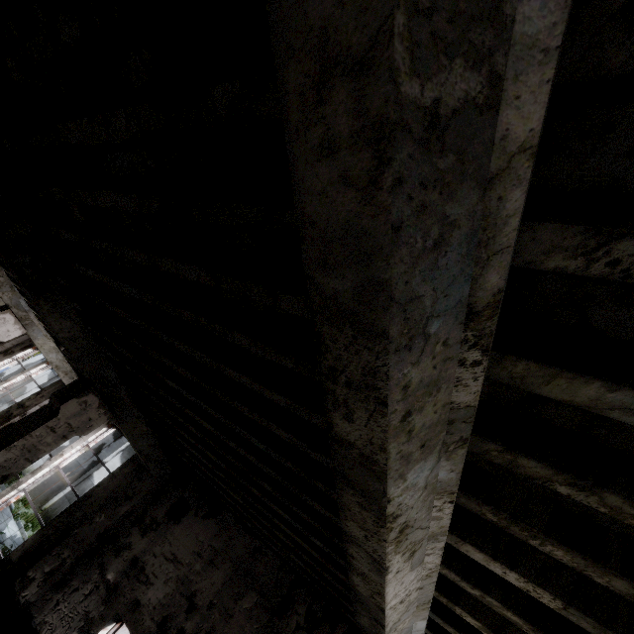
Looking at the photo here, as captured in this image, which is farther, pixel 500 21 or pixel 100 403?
pixel 100 403

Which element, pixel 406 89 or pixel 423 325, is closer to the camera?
pixel 406 89

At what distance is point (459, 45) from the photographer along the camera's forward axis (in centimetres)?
58

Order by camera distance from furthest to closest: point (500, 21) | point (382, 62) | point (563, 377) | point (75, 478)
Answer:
point (75, 478) > point (563, 377) > point (500, 21) > point (382, 62)

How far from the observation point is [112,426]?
9.64 metres

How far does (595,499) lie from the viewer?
4.42ft

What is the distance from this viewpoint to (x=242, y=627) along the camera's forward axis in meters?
5.39

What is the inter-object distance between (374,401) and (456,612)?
2.94 m

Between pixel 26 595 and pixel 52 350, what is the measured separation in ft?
22.2

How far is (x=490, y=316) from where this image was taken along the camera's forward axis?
3.30 ft

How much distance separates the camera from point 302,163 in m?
0.74

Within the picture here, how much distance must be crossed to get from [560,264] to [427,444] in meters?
0.79

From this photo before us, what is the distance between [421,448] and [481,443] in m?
0.54

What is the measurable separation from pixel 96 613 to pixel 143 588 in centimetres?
80

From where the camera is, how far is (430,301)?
87cm

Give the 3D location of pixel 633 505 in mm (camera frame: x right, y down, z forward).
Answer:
(1256, 749, 1258)

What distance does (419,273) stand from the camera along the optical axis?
796 mm

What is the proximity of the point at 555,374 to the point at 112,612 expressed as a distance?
326 inches

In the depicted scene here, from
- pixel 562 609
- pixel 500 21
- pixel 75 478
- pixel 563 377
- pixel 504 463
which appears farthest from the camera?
pixel 75 478

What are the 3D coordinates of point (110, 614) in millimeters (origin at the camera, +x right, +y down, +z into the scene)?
(-3734, 5381, 5730)

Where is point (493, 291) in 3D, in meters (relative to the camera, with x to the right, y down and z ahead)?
(0.53, -0.08, 0.96)

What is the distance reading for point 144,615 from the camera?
566 cm
